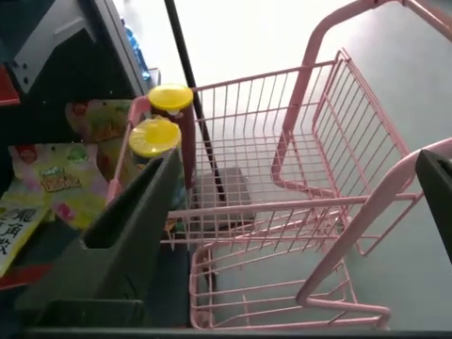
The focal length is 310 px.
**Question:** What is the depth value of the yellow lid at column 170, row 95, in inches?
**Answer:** Around 20 in

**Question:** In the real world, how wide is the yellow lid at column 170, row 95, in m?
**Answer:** Around 0.07 m

